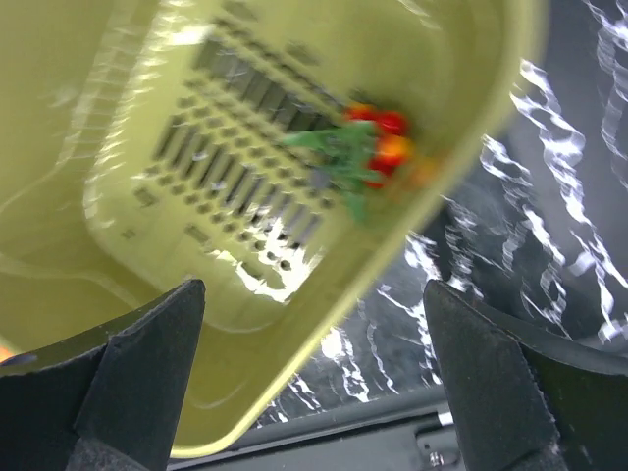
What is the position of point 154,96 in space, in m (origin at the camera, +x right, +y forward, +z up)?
(-0.151, 0.353, 0.132)

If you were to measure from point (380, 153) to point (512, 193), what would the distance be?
0.447ft

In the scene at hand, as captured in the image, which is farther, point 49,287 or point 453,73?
point 49,287

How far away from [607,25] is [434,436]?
1.347 feet

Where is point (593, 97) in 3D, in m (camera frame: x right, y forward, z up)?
(0.221, 0.305, 0.114)

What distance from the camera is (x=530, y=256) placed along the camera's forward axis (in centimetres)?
35.2

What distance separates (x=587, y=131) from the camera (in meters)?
0.313

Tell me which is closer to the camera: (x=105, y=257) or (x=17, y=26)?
(x=17, y=26)

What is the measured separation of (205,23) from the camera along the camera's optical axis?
0.325 metres

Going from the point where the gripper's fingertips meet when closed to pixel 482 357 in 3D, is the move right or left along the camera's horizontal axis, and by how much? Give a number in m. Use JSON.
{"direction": "right", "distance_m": 0.044}

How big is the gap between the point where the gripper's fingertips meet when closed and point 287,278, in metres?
0.233

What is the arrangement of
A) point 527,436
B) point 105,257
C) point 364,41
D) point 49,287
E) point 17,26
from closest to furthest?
point 527,436 < point 17,26 < point 364,41 < point 49,287 < point 105,257

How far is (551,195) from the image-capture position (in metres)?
0.333

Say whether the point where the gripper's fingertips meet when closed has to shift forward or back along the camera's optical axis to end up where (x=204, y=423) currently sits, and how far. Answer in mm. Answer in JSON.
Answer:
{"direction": "forward", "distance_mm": 141}

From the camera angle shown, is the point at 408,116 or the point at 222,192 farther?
the point at 222,192

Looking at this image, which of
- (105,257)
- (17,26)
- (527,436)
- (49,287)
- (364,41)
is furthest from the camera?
(105,257)

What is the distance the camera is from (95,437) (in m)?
0.077

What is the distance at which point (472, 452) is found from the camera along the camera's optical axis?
0.107 metres

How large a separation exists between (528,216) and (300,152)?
212mm

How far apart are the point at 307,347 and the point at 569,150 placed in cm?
27.3

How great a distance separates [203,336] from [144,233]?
0.402ft

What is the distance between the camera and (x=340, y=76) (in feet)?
1.036

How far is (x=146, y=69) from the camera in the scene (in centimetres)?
34.6

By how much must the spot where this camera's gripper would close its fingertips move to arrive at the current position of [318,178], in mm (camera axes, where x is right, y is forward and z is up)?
(2, 195, 74)

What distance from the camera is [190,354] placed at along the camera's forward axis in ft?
0.443

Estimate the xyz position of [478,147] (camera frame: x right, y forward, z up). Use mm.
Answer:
(81, 194, 47)

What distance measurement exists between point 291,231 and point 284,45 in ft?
0.526
